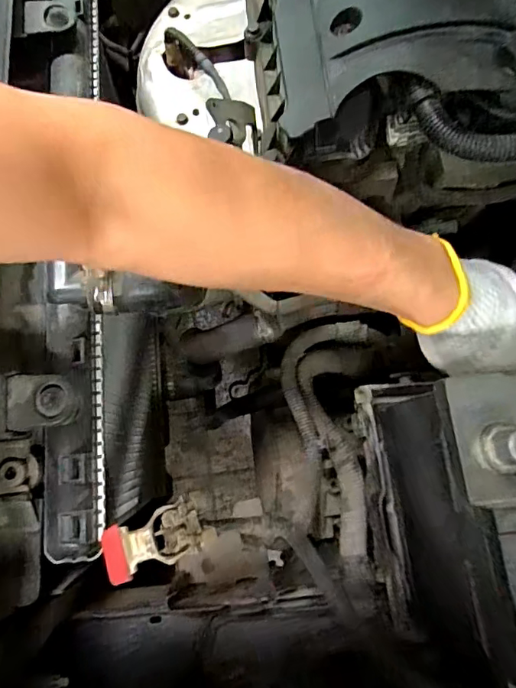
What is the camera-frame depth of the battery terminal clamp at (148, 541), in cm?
27.8
